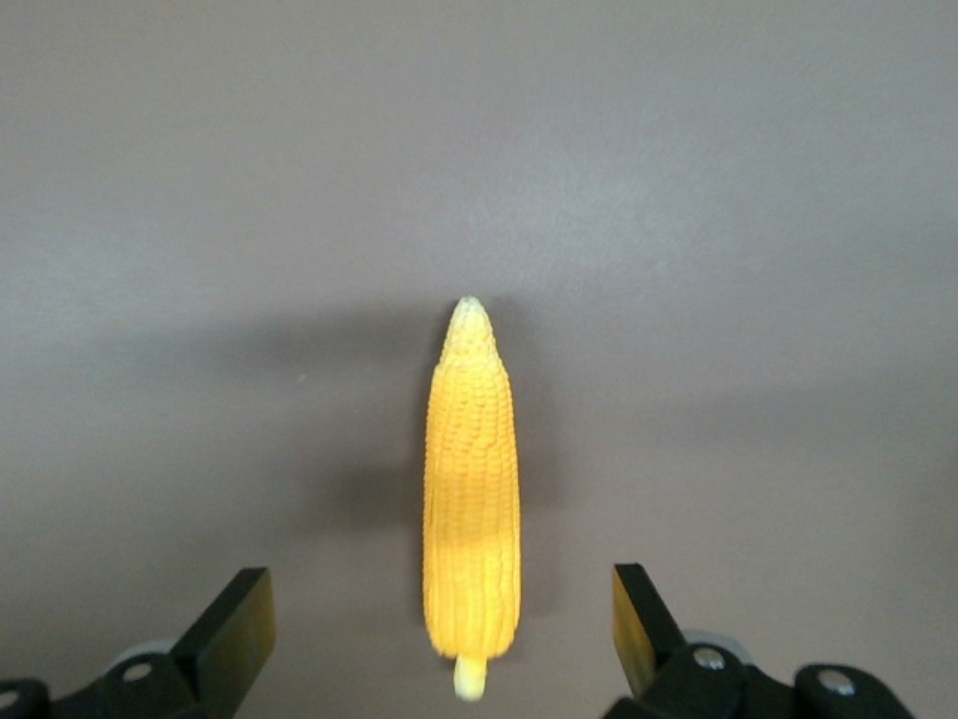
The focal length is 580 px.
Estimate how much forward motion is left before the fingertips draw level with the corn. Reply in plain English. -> Approx. 90 mm.
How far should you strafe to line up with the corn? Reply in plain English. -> 6 mm to the right, approximately.
